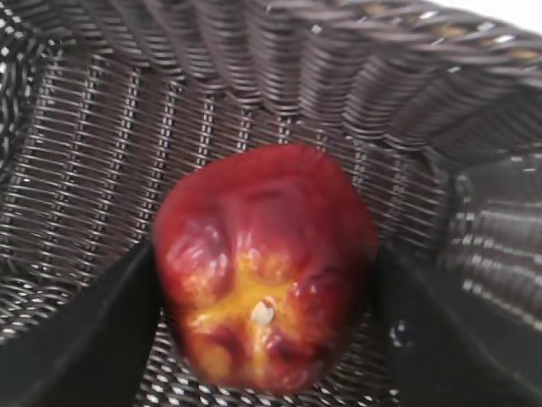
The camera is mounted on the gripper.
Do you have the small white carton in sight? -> No
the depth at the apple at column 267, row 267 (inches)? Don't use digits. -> Four inches
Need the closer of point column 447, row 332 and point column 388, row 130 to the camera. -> Point column 447, row 332
